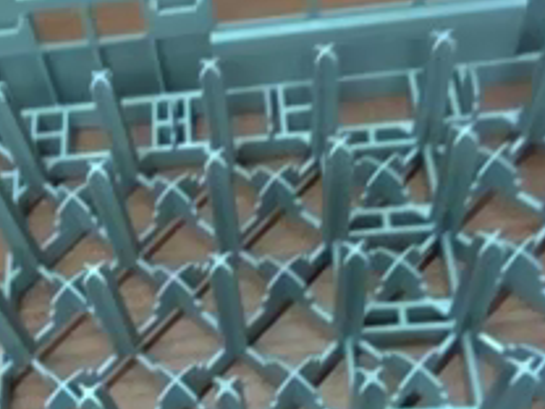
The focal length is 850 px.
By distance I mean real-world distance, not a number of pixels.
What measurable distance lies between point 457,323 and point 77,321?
184mm

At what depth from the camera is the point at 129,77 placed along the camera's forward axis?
1.595 feet

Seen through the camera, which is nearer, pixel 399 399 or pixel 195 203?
pixel 399 399

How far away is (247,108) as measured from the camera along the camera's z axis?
501mm

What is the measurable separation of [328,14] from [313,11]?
0.011 meters

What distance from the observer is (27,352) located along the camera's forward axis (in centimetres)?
40.5

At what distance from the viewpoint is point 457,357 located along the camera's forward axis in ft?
1.388

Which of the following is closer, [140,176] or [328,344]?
[328,344]

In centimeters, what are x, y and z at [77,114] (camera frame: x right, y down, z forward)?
(-11.5, -5.4, 49.3)

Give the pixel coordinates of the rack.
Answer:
(375, 292)

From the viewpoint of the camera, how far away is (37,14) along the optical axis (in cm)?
45.4

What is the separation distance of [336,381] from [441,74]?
153mm

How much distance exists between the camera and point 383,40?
0.477 m

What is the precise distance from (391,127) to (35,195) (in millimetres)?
200

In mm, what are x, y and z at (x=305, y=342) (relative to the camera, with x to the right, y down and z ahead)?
(14, 67, 425)

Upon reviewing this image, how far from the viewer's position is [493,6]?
0.466 metres

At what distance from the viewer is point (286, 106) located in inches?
19.60
